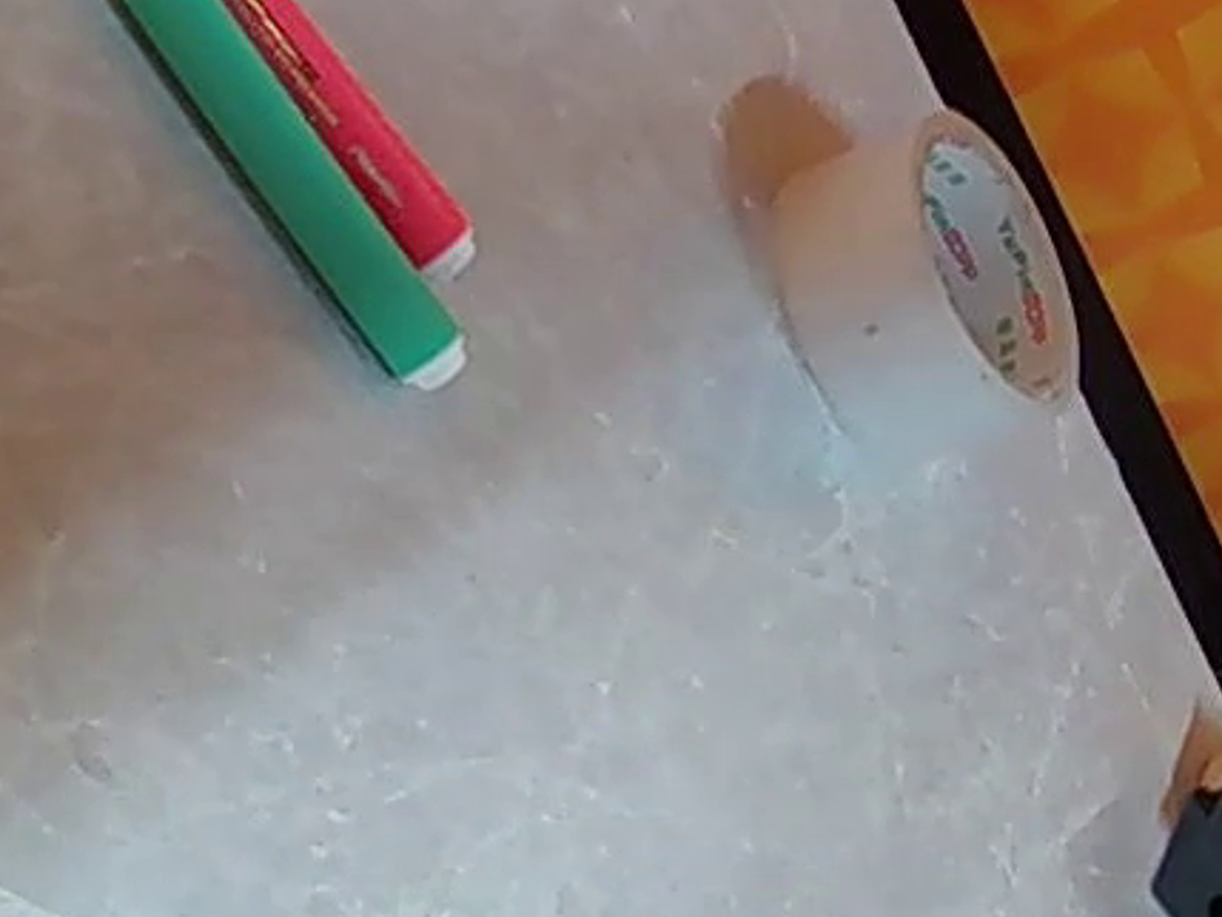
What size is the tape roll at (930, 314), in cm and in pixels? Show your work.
Actual span ≈ 8.4 cm
Edge pixels: (863, 142), (980, 436)
Span in the image = sqrt((980 - 863)^2 + (436 - 142)^2) = 316 px
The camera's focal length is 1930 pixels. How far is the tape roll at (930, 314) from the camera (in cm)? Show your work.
Distance = focal length * actual span / span in the image = 1930 * 8.4 / 316 = 51.3 cm
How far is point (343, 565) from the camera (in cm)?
33.5
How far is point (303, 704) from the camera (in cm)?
31.4
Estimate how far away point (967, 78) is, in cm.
71.0
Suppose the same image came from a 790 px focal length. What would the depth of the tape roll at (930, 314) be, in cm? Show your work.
Distance = focal length * actual span / span in the image = 790 * 8.4 / 316 = 21.0 cm
